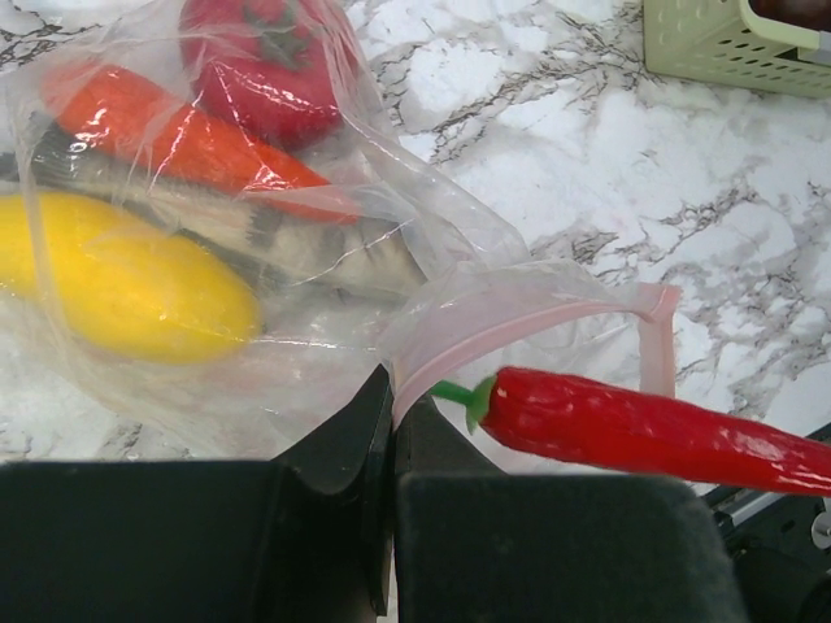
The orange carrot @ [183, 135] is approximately 3.6 centimetres in width.
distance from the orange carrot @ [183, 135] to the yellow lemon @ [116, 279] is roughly 7.6 centimetres
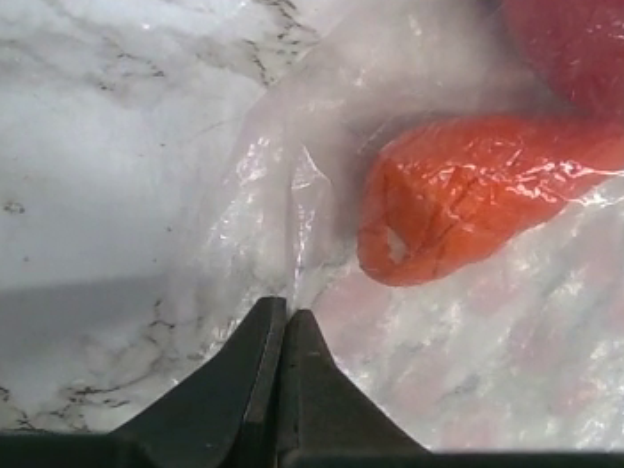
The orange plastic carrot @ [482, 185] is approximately 3.0 centimetres in width.
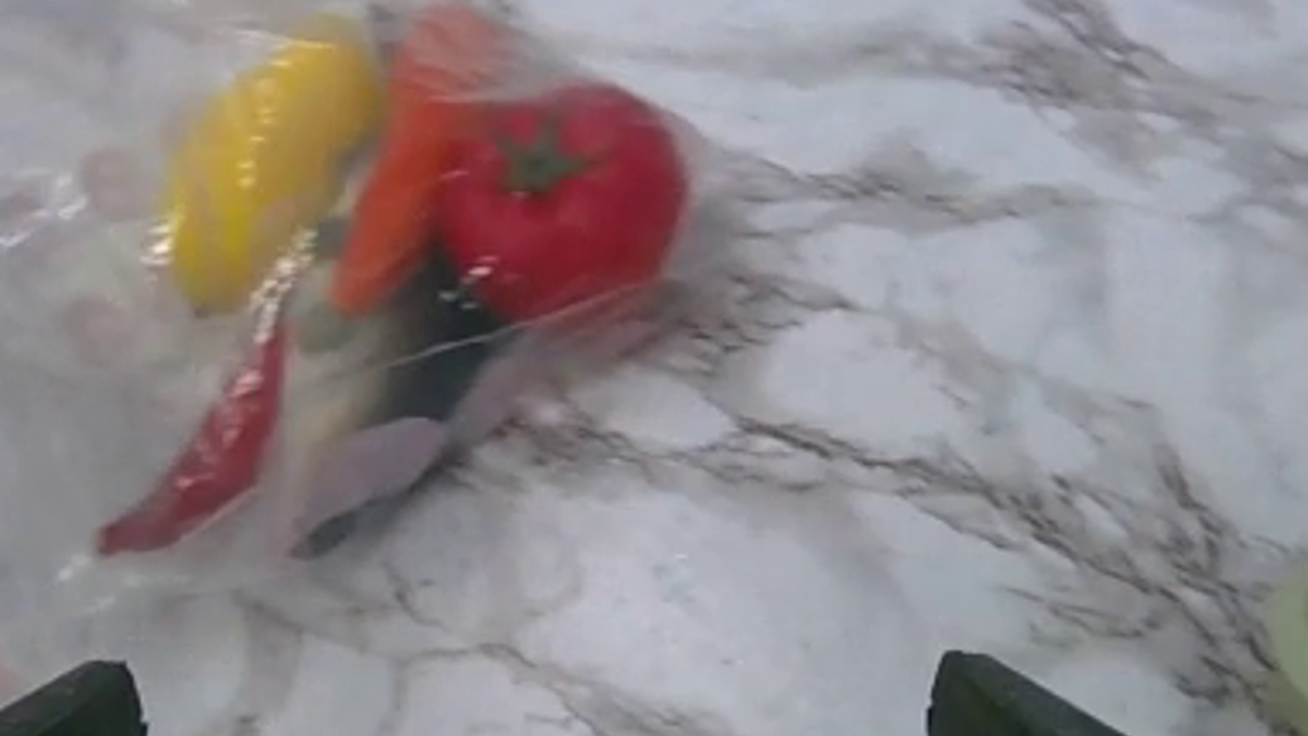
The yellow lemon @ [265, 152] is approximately 4.6 centimetres in width.
